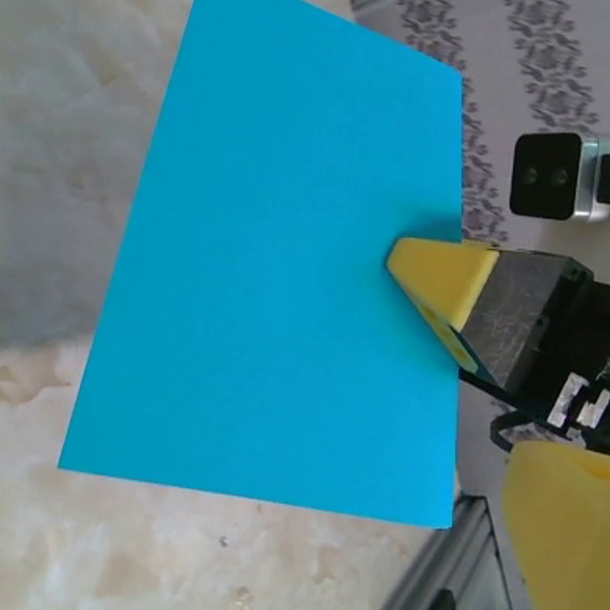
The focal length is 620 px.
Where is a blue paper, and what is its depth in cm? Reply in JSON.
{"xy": [265, 366], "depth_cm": 20.8}
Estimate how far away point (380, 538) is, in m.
0.56
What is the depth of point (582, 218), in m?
0.26
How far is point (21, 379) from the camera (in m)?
0.29
